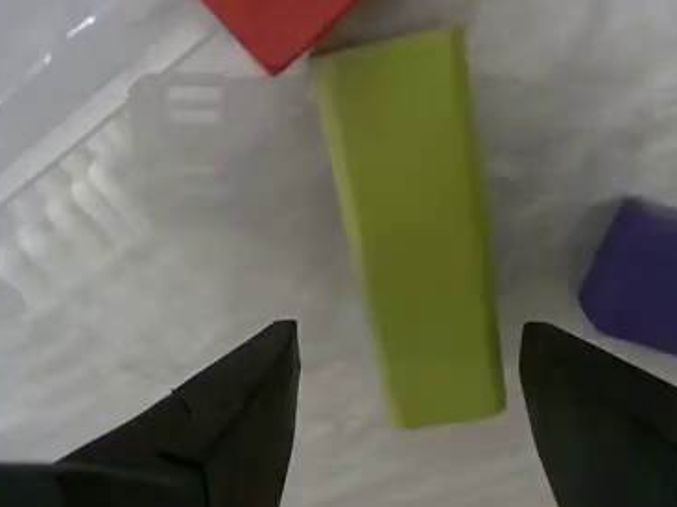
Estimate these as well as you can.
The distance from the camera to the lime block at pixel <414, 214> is 10.7 cm.
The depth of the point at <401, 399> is 12.1 cm.
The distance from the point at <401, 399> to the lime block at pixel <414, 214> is 3.9 cm.
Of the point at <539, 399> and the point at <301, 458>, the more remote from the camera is the point at <301, 458>.
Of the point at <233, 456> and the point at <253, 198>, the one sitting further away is the point at <253, 198>.
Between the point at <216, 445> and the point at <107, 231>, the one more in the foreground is the point at <216, 445>.
